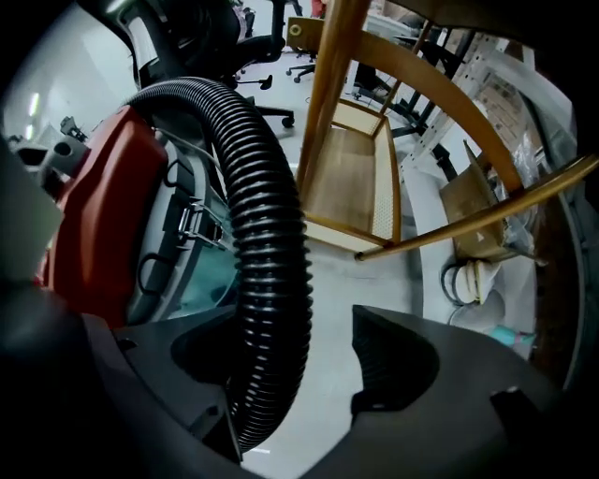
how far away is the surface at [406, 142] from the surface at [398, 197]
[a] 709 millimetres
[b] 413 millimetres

[a]

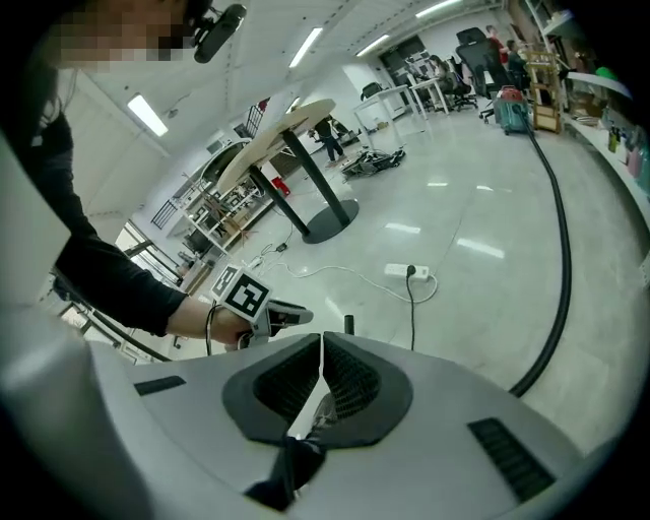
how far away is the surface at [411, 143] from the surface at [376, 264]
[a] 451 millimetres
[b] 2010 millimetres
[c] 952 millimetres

[b]

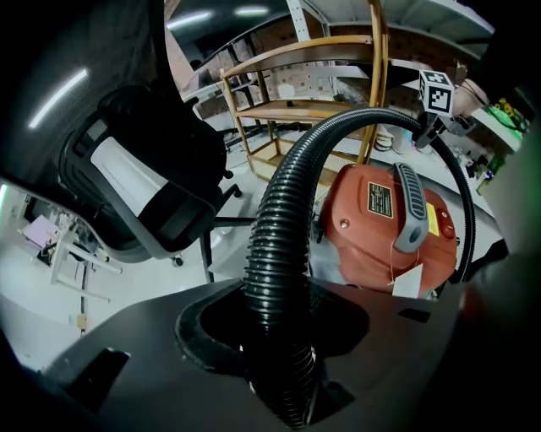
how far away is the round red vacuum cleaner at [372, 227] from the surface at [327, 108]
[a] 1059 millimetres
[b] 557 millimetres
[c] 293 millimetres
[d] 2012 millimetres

[b]

